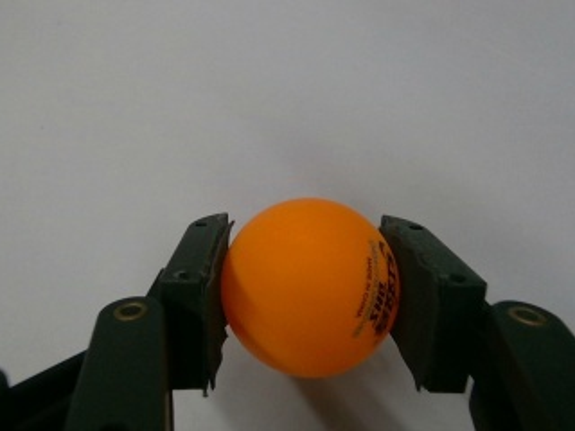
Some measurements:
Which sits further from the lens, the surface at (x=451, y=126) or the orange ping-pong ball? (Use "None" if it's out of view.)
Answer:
the surface at (x=451, y=126)
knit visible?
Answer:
no
